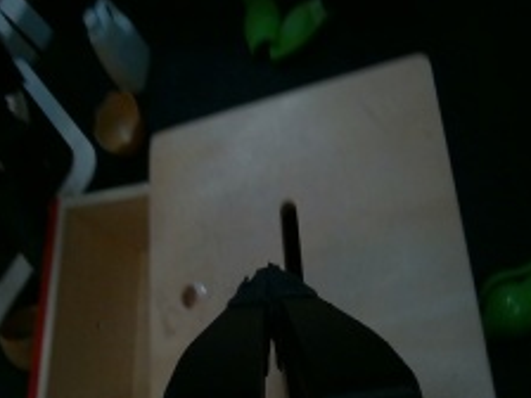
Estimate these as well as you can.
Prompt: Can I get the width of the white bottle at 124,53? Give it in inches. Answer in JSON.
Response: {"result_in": 1.4}

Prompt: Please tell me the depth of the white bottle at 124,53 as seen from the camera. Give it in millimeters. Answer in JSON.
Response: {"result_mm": 327}

